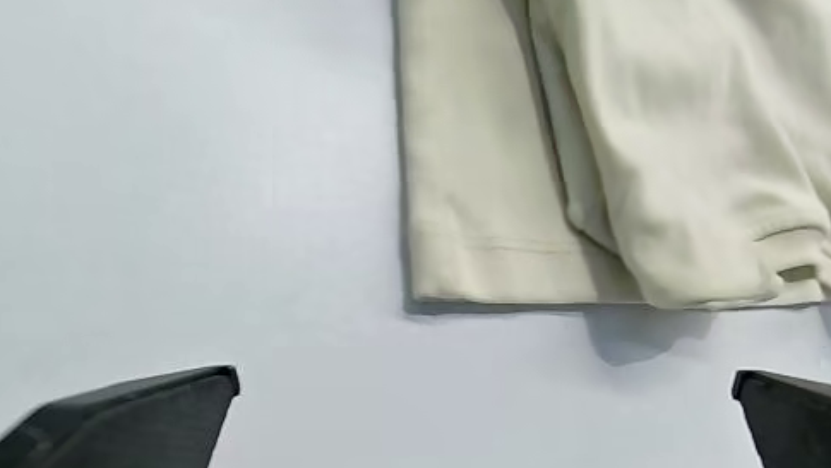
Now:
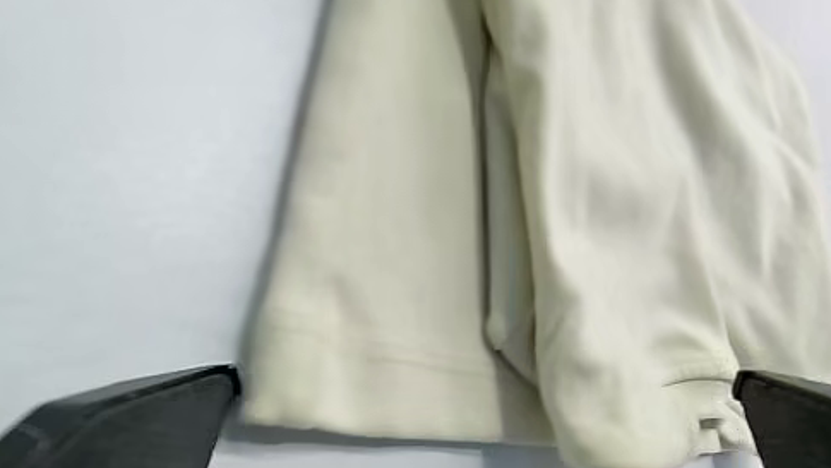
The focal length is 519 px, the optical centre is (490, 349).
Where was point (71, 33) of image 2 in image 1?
[276, 67]
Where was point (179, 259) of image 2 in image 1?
[359, 199]
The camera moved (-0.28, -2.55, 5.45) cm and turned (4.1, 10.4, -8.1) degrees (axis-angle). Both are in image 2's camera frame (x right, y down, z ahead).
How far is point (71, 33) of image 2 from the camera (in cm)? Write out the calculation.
In image 1: (276, 67)
Lens distortion: small
Without the rotation = (276, 67) rotated by (-4.1, -10.4, 8.1) degrees = (211, 56)
Parallax in x = 211 - 71 = 140 px
Pixels from centre = 211 - 490 = -279 px
Depth = (focal length * move right - pixels from centre * move ahead) / parallax = (519 * (-0.28) - (-279) * 5.45) / 140 = (-145.32 - (-1520.55)) / 140 = 1375.23 / 140 = 9.8 cm
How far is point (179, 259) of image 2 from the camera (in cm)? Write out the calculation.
In image 1: (359, 199)
Lens distortion: small
Without the rotation = (359, 199) rotated by (-4.1, -10.4, 8.1) degrees = (278, 206)
Parallax in x = 278 - 179 = 99 px
Pixels from centre = 278 - 490 = -212 px
Depth = (focal length * move right - pixels from centre * move ahead) / parallax = (519 * (-0.28) - (-212) * 5.45) / 99 = (-145.32 - (-1155.4)) / 99 = 1010.08 / 99 = 10.2 cm
